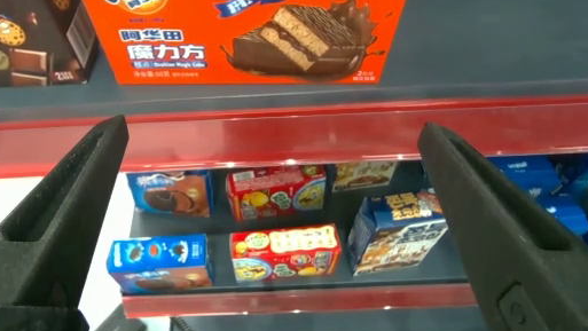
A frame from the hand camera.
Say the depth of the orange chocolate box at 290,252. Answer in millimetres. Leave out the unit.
476
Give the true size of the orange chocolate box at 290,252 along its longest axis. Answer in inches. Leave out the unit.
5.5
